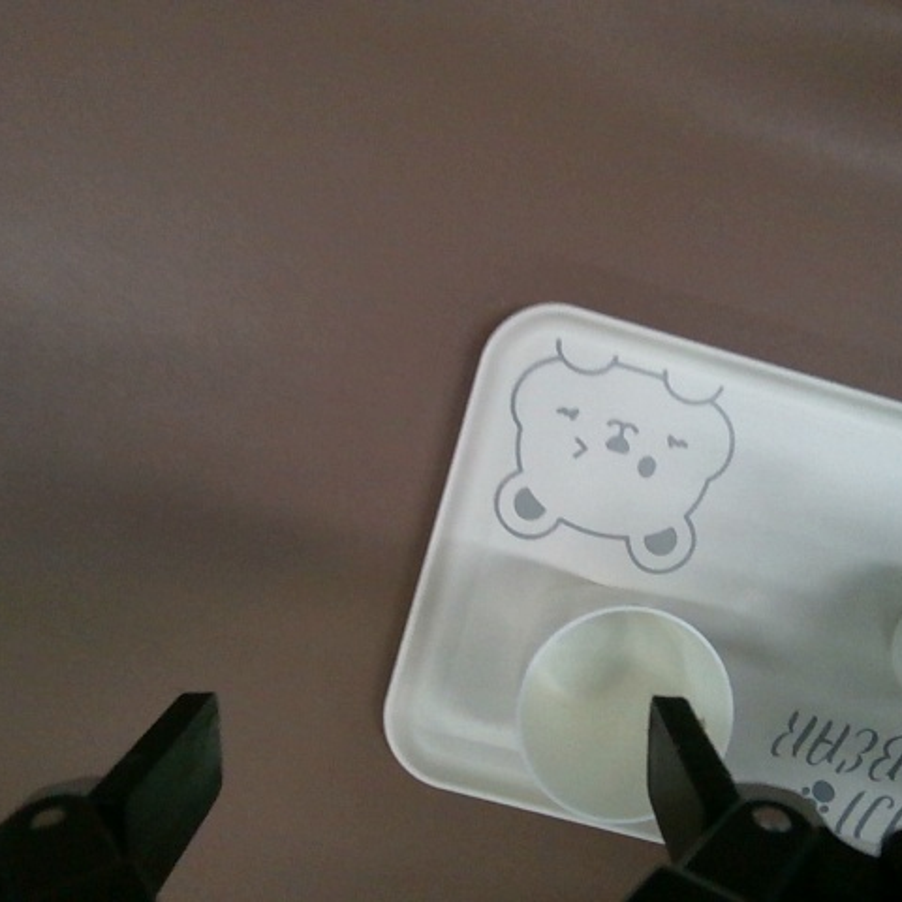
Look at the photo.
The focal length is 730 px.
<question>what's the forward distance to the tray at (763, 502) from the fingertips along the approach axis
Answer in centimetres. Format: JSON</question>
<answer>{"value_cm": 16.9}</answer>
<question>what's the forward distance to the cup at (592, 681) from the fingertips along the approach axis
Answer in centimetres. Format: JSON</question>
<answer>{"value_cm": 16.3}</answer>
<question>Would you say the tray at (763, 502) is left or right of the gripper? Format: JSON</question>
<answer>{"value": "right"}</answer>
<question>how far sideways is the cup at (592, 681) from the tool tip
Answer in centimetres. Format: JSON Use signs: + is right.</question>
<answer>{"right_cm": 6.2}</answer>
